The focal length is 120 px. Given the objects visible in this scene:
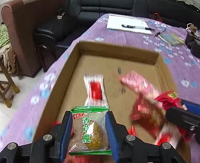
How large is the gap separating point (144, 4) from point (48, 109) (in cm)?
144.9

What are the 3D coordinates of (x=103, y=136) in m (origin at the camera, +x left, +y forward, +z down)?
(-0.004, 0.105, 0.051)

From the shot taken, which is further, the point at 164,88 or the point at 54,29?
the point at 54,29

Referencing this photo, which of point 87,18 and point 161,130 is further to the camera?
point 87,18

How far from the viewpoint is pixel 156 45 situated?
0.372m

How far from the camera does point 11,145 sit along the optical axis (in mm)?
57

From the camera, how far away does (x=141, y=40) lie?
0.387m

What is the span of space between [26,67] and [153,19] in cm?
145.7

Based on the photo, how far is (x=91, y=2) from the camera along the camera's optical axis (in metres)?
1.223

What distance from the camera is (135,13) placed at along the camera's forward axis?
3.895ft

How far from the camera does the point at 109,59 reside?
0.289m

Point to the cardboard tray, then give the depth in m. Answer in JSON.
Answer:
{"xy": [119, 53], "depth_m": 0.284}

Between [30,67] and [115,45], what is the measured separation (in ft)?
4.120

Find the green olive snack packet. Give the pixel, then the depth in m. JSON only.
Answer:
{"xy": [90, 131], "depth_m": 0.102}

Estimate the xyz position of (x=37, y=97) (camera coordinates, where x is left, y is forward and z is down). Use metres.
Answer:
(0.116, 0.205, 0.030)

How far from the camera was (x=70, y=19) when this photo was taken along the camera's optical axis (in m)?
1.306

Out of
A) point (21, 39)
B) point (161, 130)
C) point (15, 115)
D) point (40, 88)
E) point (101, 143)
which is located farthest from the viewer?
point (21, 39)

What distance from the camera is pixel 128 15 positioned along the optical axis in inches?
47.95

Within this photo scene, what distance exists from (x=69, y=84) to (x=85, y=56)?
97 millimetres
